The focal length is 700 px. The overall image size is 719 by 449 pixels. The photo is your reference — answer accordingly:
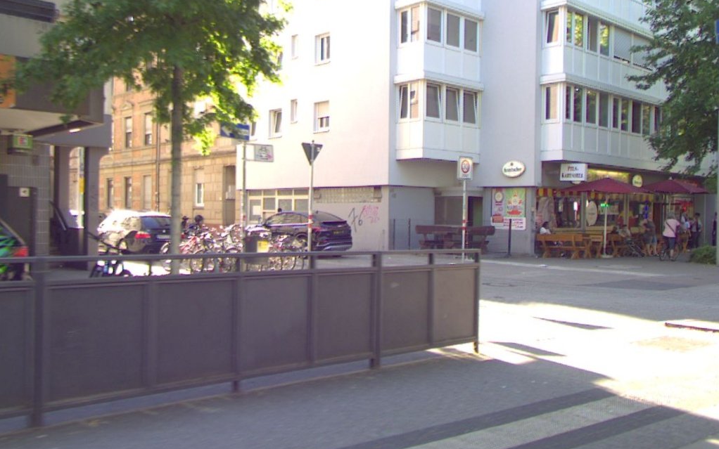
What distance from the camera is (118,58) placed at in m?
8.99

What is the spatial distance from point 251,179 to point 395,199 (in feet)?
27.0

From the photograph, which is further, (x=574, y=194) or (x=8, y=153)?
(x=574, y=194)

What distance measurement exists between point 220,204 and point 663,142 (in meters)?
19.2

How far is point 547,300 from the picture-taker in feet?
41.5

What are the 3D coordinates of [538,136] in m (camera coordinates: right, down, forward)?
(6.40, -3.07, 26.10)

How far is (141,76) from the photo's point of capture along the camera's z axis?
35.6 feet

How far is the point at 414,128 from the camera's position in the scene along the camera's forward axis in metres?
25.6

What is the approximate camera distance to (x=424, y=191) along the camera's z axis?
2751 cm

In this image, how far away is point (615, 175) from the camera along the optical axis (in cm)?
2697

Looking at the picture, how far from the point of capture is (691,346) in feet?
27.1

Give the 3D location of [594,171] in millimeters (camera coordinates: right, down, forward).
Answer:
(9430, -2093, 29592)

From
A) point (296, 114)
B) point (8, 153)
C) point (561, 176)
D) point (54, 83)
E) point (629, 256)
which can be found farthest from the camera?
point (296, 114)

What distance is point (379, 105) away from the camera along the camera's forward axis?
2613 centimetres

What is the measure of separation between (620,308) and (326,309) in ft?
25.8

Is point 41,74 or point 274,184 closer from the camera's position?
point 41,74

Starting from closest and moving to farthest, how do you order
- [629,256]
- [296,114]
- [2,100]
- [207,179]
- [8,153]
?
1. [2,100]
2. [8,153]
3. [629,256]
4. [296,114]
5. [207,179]

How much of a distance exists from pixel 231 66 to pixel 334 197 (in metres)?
17.3

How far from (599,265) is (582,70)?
8.49m

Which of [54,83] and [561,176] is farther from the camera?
[561,176]

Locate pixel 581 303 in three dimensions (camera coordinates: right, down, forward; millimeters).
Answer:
(3683, 1277, 12235)

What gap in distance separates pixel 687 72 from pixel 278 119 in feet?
51.9

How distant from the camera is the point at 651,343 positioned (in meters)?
8.37
